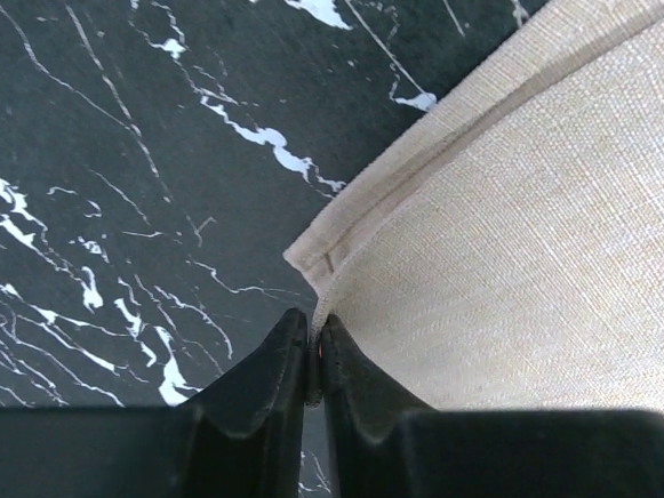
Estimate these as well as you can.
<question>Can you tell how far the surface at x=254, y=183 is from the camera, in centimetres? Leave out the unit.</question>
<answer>15.0</answer>
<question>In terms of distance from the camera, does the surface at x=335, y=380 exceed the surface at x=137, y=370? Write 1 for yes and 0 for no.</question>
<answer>0</answer>
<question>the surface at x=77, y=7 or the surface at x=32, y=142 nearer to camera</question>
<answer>surface at x=77, y=7</answer>
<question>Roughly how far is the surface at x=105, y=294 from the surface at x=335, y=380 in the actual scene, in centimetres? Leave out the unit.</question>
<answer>14.1</answer>
